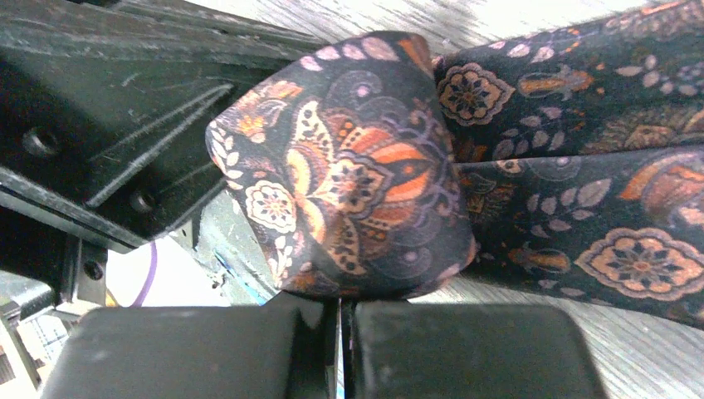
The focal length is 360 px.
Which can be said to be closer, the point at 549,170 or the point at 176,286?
the point at 549,170

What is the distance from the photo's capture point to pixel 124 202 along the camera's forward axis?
10.4 centimetres

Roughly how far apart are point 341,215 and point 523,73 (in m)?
0.051

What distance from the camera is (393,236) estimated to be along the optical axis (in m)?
0.070

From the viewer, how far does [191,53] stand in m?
0.084

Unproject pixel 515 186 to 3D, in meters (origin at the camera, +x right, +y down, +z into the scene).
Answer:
(0.038, -0.004, 0.082)

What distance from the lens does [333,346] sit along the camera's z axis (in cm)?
6.2

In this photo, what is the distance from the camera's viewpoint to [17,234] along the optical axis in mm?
92

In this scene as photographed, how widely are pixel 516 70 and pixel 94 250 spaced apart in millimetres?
121

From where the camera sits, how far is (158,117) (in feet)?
0.305

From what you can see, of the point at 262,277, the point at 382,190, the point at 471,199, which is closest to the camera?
the point at 382,190

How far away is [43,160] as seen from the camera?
0.269 feet

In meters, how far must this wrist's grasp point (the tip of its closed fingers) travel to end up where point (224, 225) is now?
0.108

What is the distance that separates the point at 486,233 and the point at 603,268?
0.025 metres

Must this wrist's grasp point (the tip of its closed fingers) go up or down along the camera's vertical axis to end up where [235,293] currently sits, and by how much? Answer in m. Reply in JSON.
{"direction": "down", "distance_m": 0.044}

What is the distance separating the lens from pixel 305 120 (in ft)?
0.238

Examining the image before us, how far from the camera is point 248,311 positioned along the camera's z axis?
1.33 inches

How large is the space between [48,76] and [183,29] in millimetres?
31

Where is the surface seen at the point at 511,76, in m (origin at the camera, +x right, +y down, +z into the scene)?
(0.037, -0.028, 0.080)

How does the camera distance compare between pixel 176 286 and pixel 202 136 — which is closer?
pixel 202 136

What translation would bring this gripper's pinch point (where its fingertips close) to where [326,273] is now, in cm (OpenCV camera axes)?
(-0.1, -0.3, -7.3)

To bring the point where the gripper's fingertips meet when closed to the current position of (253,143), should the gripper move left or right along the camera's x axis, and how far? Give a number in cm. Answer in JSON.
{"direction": "left", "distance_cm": 1.8}

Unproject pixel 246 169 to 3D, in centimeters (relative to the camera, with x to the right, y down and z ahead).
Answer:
(-2.3, -0.8, 8.3)

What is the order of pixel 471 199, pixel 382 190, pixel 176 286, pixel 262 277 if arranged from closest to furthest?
pixel 382 190, pixel 471 199, pixel 262 277, pixel 176 286

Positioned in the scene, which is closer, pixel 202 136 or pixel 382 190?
pixel 382 190
